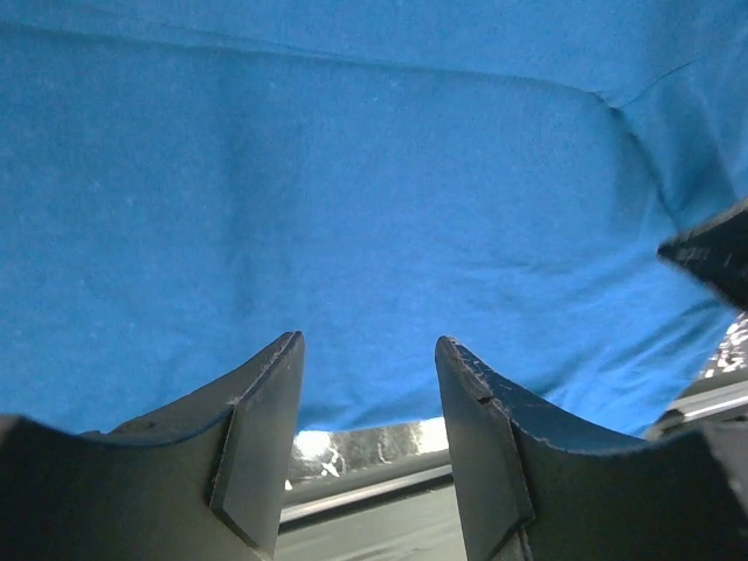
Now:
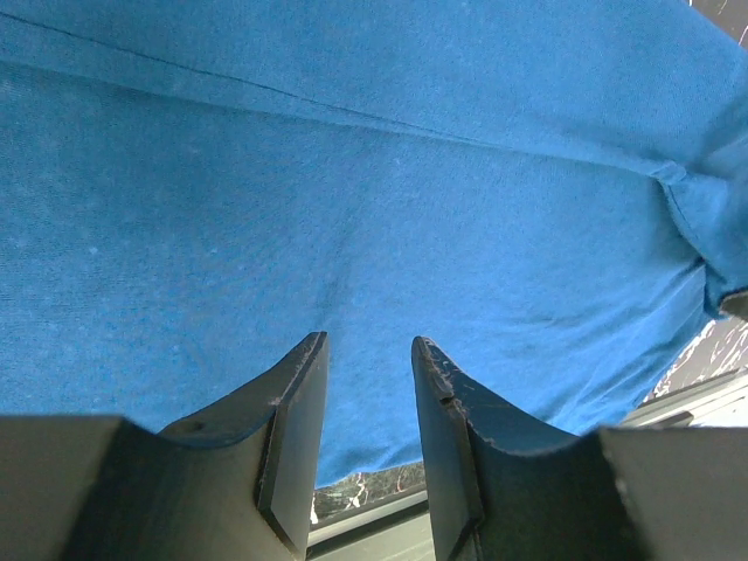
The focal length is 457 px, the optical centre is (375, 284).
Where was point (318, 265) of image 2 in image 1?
[212, 199]
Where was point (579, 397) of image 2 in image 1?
[599, 364]
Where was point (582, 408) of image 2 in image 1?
[608, 377]
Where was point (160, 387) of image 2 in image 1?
[76, 322]
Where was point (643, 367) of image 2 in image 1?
[686, 329]
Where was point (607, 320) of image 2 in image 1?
[611, 268]
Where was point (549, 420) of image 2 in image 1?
[562, 388]
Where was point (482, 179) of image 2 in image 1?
[383, 100]
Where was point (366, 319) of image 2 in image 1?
[283, 258]
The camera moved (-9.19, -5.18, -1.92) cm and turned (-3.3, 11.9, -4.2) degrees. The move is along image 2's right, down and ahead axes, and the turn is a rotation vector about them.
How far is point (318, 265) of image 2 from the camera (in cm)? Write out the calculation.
In image 1: (212, 199)
Lens distortion: small
Without the rotation = (212, 199) rotated by (3.3, -11.9, 4.2) degrees = (100, 144)
Parallax in x = 100 - 318 = -218 px
Pixels from centre = 100 - 375 = -275 px
Depth = (focal length * move right - pixels from centre * move ahead) / parallax = (457 * (-9.19) - (-275) * (-1.92)) / (-218) = (-4199.83 - 528) / (-218) = -4727.83 / (-218) = 21.7 cm
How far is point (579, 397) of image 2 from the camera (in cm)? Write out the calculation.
In image 1: (599, 364)
Lens distortion: small
Without the rotation = (599, 364) rotated by (3.3, -11.9, 4.2) degrees = (485, 344)
Parallax in x = 485 - 579 = -94 px
Pixels from centre = 485 - 375 = 110 px
Depth = (focal length * move right - pixels from centre * move ahead) / parallax = (457 * (-9.19) - 110 * (-1.92)) / (-94) = (-4199.83 - (-211.2)) / (-94) = -3988.63 / (-94) = 42.4 cm
